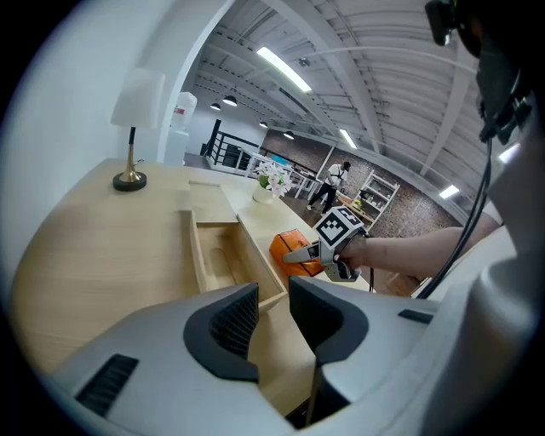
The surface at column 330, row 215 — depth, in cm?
about 25.6 centimetres
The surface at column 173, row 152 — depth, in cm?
about 117.7 centimetres
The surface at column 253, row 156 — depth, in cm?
about 267.1 centimetres
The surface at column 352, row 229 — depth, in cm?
about 22.5 centimetres
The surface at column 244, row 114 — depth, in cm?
about 469.0 centimetres
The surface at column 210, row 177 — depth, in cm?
about 65.0 centimetres
